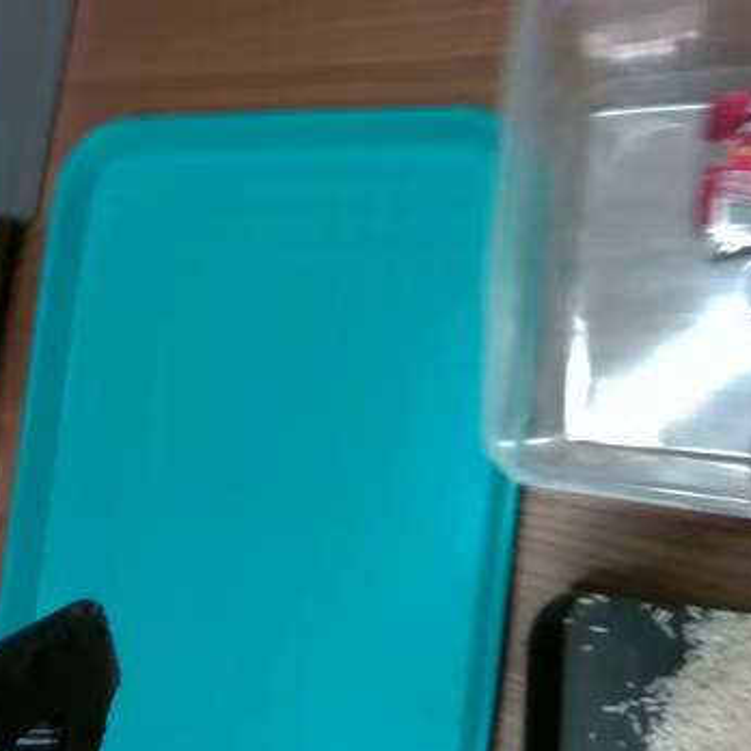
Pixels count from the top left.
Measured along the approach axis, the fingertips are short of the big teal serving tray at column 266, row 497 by 25 cm.
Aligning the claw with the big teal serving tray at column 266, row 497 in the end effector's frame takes 10 cm left and 14 cm down.
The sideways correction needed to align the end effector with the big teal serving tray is 10 cm left.
